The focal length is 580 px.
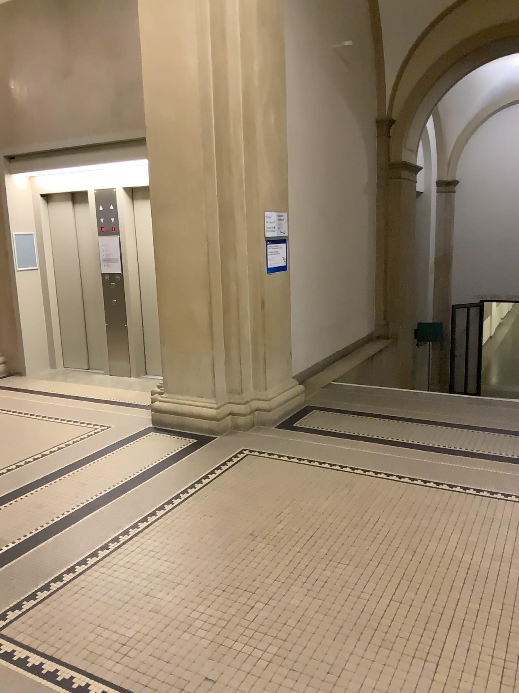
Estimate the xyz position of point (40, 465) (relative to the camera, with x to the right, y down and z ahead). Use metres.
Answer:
(-1.57, 0.91, 4.14)

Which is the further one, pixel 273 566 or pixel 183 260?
pixel 183 260

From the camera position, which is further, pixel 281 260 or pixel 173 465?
pixel 281 260

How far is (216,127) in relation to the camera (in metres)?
4.53

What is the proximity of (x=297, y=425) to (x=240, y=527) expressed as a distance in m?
1.72

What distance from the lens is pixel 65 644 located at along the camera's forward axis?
2.32 metres

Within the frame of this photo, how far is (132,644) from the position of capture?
231 cm

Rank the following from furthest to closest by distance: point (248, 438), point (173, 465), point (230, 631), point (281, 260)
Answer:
1. point (281, 260)
2. point (248, 438)
3. point (173, 465)
4. point (230, 631)

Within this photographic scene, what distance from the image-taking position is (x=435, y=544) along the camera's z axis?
2971 millimetres

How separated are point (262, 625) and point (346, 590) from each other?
0.44m

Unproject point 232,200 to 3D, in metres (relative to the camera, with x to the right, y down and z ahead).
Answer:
(-0.21, -1.12, 4.68)

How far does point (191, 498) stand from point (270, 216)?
245 cm

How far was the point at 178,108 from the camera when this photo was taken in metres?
4.43

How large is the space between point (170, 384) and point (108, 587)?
238cm

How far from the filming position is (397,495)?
354cm

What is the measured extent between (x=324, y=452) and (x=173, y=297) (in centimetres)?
174

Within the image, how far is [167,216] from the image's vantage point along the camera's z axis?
4.58 metres

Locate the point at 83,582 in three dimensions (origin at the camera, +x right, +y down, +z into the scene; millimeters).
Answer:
(-832, 1157, 2740)

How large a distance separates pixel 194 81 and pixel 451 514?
3.57 metres

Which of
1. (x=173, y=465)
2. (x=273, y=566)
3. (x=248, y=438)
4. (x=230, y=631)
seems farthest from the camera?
(x=248, y=438)

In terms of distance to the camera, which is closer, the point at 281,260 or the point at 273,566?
the point at 273,566

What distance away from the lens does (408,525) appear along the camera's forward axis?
317 cm

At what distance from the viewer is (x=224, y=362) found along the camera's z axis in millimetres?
4898
